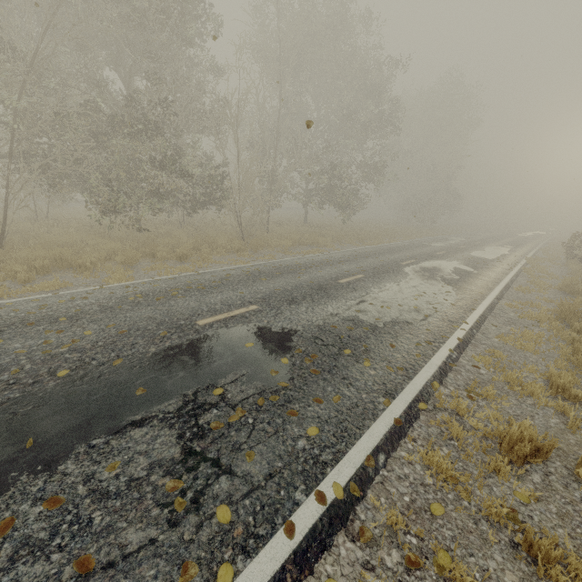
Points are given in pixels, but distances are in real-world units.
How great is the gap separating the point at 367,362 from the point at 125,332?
415 cm

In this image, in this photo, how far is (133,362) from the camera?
13.8 feet

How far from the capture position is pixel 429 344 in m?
5.72

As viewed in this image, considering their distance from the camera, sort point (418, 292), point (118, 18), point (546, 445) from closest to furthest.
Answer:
point (546, 445), point (418, 292), point (118, 18)

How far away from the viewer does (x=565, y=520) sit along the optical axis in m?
2.79

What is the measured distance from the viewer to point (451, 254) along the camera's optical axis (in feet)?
54.9

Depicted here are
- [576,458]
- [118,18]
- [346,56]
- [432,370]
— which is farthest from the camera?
[346,56]

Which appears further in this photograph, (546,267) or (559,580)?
(546,267)

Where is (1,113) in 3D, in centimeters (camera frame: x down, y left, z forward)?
(-586, 954, 959)

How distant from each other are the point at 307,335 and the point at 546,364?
4.75 meters

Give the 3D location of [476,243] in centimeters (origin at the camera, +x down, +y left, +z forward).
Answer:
(-384, -1487, 2339)

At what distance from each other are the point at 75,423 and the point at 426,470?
381cm

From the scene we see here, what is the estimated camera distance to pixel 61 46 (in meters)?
12.6

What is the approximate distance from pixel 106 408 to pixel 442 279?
10.8 meters

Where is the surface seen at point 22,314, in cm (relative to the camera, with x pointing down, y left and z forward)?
(44, 506, 548)

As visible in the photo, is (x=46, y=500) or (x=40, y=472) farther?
(x=40, y=472)

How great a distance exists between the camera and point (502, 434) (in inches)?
147

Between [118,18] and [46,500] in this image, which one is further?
[118,18]

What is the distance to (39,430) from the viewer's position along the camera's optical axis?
117 inches

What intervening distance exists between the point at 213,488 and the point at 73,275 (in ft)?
28.0

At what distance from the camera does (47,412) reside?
10.5 feet

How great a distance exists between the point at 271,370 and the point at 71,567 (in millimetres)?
2704
